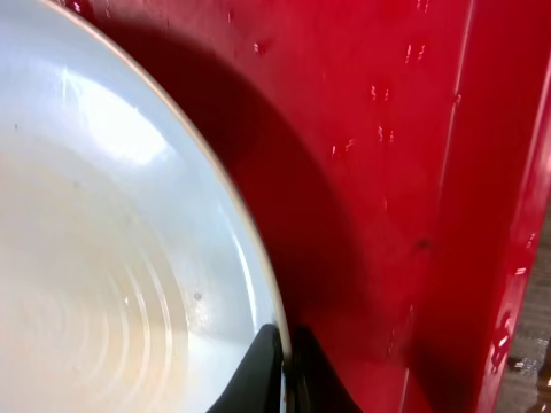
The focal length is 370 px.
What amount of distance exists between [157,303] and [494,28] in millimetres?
103

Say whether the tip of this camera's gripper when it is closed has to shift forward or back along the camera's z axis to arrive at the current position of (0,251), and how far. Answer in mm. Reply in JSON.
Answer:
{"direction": "forward", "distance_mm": 21}

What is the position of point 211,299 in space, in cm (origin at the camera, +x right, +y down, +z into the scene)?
(-1.7, 2.5, 9.8)

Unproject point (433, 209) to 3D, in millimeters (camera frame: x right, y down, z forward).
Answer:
(36, 1, 84)

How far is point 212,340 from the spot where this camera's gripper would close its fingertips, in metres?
0.02

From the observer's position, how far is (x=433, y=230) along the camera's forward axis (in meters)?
0.09

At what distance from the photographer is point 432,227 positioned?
0.278 ft

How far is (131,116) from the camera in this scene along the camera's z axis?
0.09 meters

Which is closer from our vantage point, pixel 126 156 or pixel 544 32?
pixel 544 32

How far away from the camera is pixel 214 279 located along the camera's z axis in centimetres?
9.6

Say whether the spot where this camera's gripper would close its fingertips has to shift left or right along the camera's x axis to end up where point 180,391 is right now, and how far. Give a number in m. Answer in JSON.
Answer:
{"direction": "left", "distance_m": 0.030}

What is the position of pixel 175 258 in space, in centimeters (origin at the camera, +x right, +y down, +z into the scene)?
(-2.6, 1.4, 9.8)

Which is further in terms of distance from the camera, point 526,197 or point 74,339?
point 74,339

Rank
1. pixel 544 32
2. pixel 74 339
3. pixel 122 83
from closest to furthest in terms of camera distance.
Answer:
1. pixel 544 32
2. pixel 122 83
3. pixel 74 339

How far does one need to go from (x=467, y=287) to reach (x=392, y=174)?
0.102 ft

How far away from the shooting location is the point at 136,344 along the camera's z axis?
0.359ft

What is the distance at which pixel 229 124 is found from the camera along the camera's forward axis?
9.1 cm

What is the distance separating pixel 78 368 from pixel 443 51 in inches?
5.28

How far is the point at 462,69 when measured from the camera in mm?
75

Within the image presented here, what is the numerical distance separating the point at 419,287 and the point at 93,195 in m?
0.09

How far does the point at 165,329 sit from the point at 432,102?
0.09m

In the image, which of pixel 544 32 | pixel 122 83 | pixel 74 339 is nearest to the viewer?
pixel 544 32

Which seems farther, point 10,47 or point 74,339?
point 74,339

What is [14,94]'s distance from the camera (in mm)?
99

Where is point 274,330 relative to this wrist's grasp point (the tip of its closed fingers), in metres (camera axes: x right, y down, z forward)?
(-0.003, -0.006, -0.009)

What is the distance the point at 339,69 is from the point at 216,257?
54 mm

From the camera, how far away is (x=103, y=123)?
0.307 feet
